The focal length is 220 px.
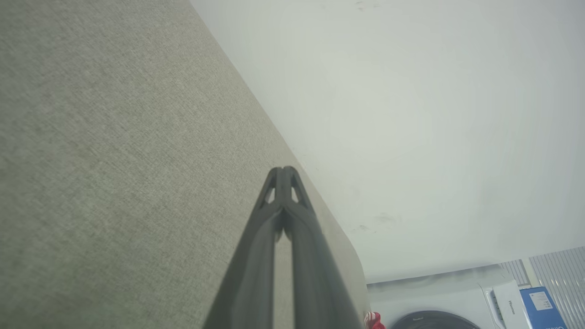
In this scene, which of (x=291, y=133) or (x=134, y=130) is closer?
(x=134, y=130)

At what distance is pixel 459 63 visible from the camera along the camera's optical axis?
1.780 ft

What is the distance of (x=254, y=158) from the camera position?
32.3 cm

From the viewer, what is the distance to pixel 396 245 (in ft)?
3.19

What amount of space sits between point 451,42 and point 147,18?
0.61m

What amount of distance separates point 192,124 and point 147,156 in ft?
0.23

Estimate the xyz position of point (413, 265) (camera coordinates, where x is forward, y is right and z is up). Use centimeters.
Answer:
(105.2, 58.2, -52.6)

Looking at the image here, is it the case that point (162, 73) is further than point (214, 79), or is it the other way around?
point (214, 79)

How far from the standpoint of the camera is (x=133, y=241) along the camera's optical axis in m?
0.15

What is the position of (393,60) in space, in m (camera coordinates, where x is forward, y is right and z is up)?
(0.547, 0.249, 0.232)

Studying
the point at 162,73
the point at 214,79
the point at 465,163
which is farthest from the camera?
the point at 465,163

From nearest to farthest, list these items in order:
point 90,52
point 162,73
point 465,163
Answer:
1. point 90,52
2. point 162,73
3. point 465,163

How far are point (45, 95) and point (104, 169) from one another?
5.6cm

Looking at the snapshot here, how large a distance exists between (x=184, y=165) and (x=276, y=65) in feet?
1.43

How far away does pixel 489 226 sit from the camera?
88.2 centimetres

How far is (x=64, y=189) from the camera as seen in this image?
12.5 centimetres

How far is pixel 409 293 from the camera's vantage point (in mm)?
1059

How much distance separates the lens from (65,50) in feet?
0.49

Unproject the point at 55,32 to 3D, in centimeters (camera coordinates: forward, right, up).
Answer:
(14.9, -16.7, 8.7)

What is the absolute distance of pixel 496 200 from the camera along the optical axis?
31.61 inches

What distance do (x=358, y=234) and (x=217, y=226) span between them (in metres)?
0.85

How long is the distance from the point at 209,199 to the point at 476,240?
46.07 inches

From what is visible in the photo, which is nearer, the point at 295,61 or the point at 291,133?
the point at 295,61
